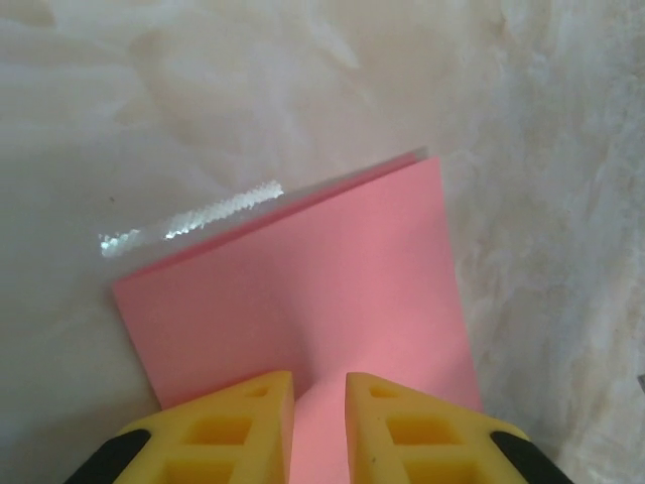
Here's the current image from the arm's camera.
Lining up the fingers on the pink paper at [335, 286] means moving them 0.004 metres to the right and 0.017 metres up.
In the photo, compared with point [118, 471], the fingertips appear higher.
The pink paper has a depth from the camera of 0.103 metres.
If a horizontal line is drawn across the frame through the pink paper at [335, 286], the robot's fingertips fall below it.
